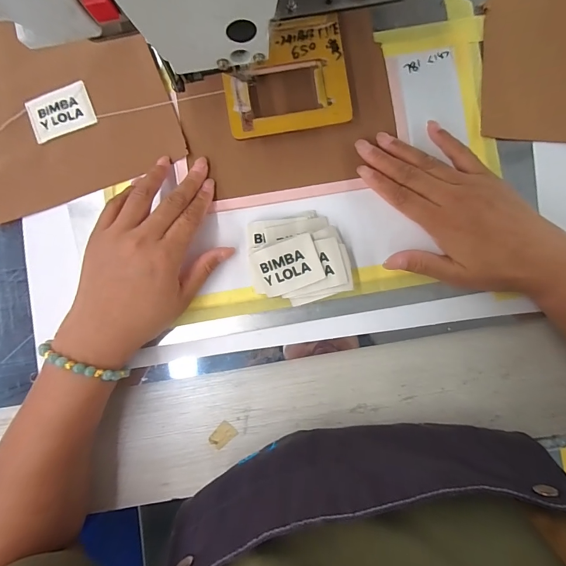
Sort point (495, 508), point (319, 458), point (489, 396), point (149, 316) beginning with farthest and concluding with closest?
point (489, 396), point (149, 316), point (319, 458), point (495, 508)

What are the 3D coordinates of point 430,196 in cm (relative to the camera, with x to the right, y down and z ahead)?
(12.3, -7.2, 26.2)

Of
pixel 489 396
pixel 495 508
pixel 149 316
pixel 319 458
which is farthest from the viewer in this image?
pixel 489 396

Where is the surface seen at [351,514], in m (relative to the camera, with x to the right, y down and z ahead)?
(0.039, 0.127, 0.183)

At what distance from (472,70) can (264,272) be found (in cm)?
26.5

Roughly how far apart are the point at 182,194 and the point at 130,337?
0.405ft

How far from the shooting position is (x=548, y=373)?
296 millimetres

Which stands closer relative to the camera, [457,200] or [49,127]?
[457,200]

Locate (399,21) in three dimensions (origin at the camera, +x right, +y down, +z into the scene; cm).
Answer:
(11.0, -24.4, 29.2)

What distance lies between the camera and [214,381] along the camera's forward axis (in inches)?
12.81

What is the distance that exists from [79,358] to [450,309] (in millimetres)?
304

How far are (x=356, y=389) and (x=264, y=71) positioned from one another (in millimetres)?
299

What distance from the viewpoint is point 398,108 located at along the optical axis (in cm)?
29.0

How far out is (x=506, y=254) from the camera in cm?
24.0

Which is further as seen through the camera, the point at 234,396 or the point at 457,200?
the point at 234,396

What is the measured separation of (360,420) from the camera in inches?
12.25

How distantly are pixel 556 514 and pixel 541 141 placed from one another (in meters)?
0.290

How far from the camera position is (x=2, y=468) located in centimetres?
26.7

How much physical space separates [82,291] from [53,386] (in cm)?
7.1

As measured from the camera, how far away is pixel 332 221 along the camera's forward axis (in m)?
0.295

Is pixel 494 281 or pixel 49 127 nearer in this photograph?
pixel 494 281

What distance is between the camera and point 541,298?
25.0cm

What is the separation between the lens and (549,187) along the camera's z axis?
278 millimetres
